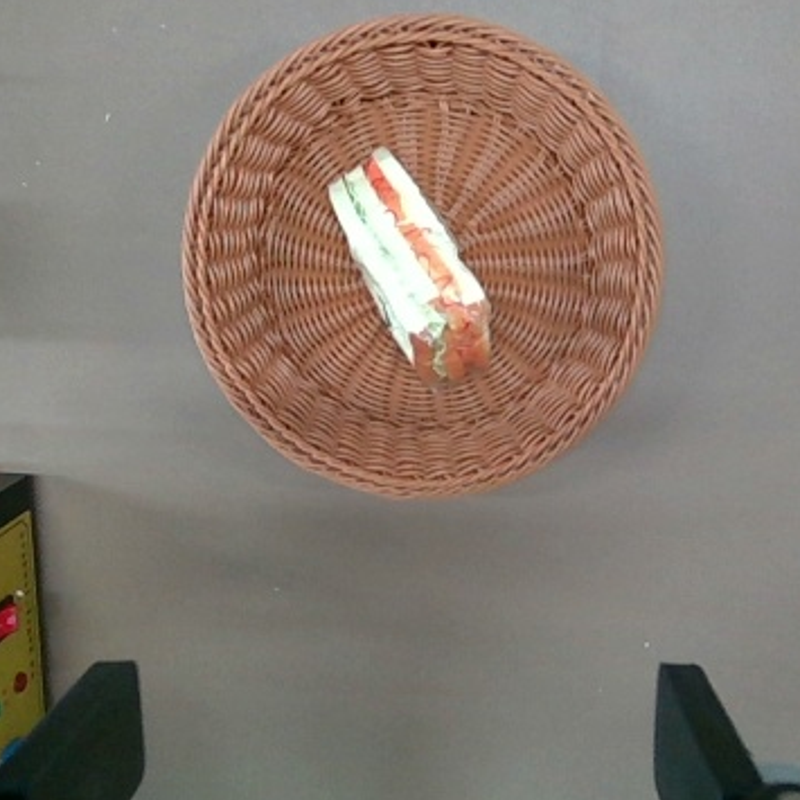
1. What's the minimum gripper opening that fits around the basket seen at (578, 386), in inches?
Best guess: 11.5 in.
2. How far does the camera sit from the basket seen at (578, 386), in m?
0.567 m.
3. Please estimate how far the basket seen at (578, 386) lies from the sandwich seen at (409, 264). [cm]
It comes to 14.5 cm.
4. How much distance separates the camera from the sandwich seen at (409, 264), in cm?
Somewhere near 49.3 cm.
